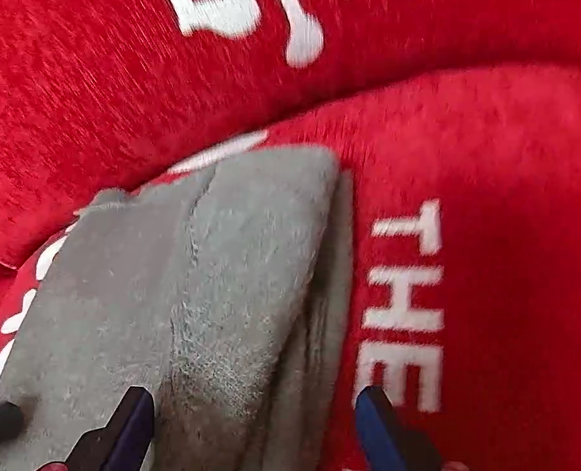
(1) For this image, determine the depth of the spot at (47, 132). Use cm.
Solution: About 28.5 cm.
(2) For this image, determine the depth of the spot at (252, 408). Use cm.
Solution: About 12.5 cm.
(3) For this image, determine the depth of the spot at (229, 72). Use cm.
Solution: About 25.0 cm.
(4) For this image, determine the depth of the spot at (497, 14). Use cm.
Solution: About 19.9 cm.
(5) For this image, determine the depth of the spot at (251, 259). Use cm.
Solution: About 16.3 cm.
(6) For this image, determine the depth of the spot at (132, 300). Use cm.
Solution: About 17.9 cm.
